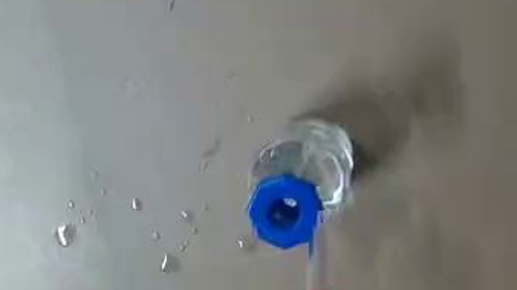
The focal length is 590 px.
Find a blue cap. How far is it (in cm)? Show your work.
Location: (286, 206)
Opposite edges: (251, 196), (317, 225)
Size in the image = sqrt((317 - 251)^2 + (225 - 196)^2) = 72 px
Actual size: about 3.4 cm
Distance = focal length * actual size / size in the image = 590 * 3.4 / 72 = 27.9 cm
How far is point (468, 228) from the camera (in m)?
0.394
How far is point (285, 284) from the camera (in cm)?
40.9
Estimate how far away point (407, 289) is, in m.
0.407
